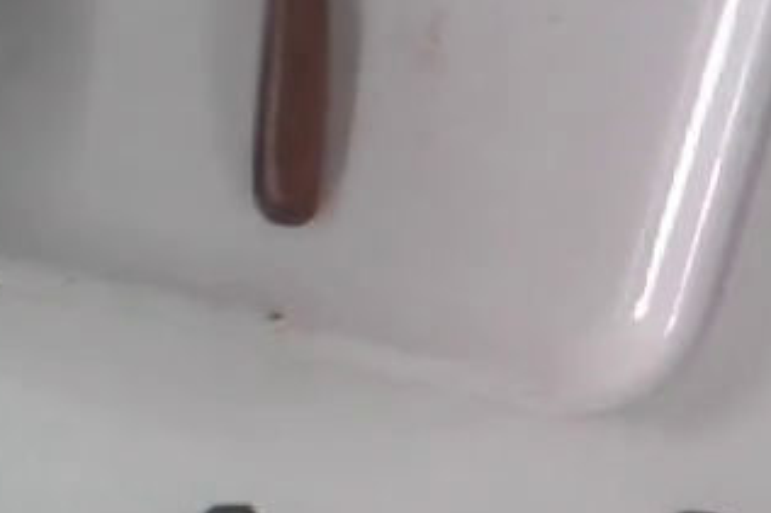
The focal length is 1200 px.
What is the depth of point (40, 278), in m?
0.284
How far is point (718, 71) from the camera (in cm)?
28.9
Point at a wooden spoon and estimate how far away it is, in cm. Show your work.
Position in the image: (293, 86)
Endpoints: (269, 11), (330, 14)
Size in the image = √((330 - 269)² + (14 - 11)²) = 61 px
Real size ≈ 1.4 cm
Depth = focal length × real size / size in the image = 1200 × 1.4 / 61 = 27.5 cm
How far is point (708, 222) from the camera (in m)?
0.292
